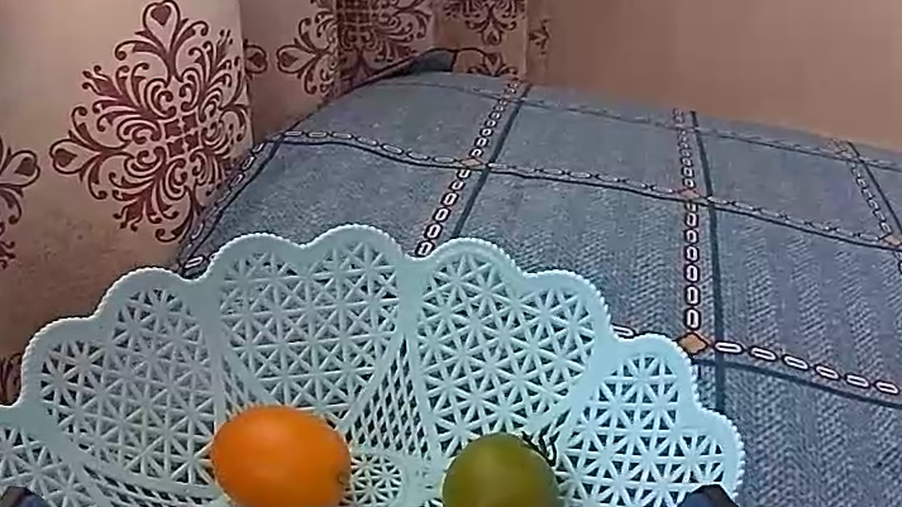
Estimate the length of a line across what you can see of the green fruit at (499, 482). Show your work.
True size ~ 3.4 cm
Edges: (443, 480), (556, 485)
Size in the image = sqrt((556 - 443)**2 + (485 - 480)**2) = 113 px
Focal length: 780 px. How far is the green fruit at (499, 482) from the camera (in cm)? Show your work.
Depth = focal length * true size / size in the image = 780 * 3.4 / 113 = 23.5 cm
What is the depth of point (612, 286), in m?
0.34
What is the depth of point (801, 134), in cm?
49.9
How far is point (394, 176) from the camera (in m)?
0.42
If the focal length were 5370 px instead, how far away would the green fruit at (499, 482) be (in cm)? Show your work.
Depth = focal length * true size / size in the image = 5370 * 3.4 / 113 = 161.6 cm
